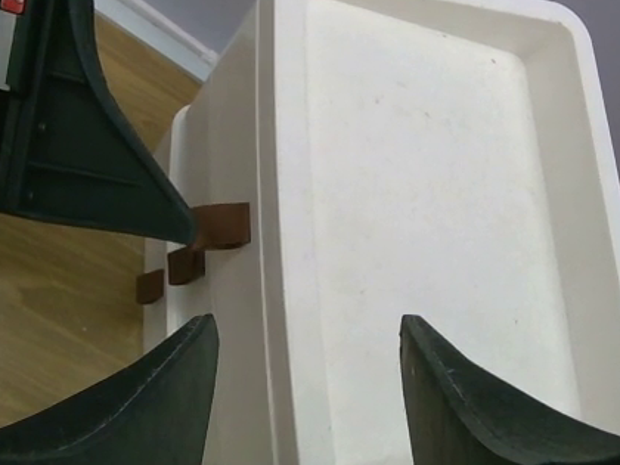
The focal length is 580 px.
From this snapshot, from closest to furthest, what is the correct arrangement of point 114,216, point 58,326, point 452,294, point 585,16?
point 114,216
point 452,294
point 585,16
point 58,326

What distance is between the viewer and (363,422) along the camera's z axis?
0.252m

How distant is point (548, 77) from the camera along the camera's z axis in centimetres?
35.4

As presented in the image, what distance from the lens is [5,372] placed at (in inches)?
15.94

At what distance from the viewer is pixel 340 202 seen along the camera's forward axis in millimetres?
279

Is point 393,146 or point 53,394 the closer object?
point 393,146

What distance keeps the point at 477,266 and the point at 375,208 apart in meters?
0.067

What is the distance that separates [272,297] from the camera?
0.252m

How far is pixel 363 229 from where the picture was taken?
0.923ft

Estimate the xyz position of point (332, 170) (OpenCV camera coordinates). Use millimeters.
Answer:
(11, -30, 283)

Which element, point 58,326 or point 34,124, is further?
point 58,326

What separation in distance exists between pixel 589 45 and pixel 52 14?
29.3 cm

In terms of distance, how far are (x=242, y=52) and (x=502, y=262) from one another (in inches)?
7.31

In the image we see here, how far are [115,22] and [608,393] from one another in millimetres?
481

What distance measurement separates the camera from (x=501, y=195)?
1.080 feet

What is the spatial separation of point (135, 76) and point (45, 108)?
11.07 inches

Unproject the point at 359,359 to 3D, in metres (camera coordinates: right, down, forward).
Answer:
(0.023, 0.058, 0.260)

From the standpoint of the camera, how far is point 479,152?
330 mm

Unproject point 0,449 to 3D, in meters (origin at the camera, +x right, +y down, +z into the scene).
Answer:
(-0.037, 0.026, 0.070)

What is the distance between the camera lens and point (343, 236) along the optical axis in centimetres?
27.5

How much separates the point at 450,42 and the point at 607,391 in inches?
8.51

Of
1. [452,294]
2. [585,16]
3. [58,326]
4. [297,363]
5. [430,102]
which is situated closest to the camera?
[297,363]

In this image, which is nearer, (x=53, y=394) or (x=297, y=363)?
(x=297, y=363)
